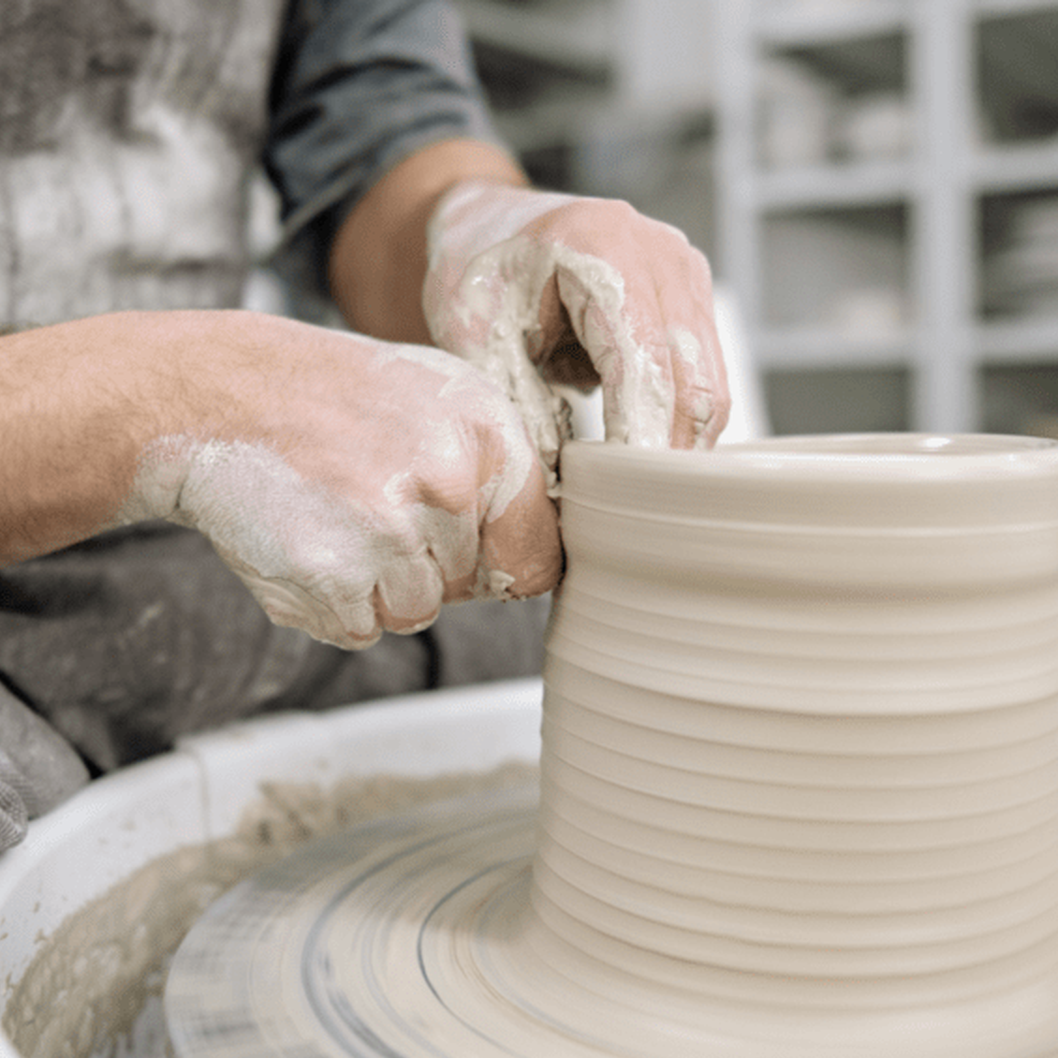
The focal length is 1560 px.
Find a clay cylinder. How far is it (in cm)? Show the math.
Location: (809, 716)
Endpoints: (746, 999), (879, 440)
Size in pixels = √((879 − 746)² + (999 − 440)²) = 575 px
Physical size ≈ 19.0 cm
Depth = focal length × physical size ÷ size in pixels = 1560 × 19.0 ÷ 575 = 51.5 cm
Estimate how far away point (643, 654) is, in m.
0.54
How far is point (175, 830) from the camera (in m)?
0.70
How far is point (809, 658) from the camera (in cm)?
50.7
